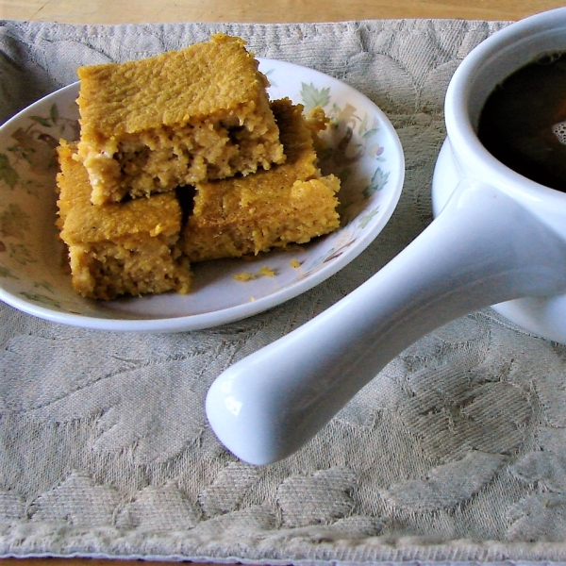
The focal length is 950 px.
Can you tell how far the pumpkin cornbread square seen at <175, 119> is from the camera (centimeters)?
27.9 centimeters or so.
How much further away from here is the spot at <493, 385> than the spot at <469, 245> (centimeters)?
3.8 centimeters more distance.
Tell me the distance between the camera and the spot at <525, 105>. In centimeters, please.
Roughly 25.2 centimeters.
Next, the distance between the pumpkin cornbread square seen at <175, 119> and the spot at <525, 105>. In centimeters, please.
Around 10.0 centimeters, point to point.
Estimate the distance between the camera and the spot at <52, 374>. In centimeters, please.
Somewhere near 26.5 centimeters.
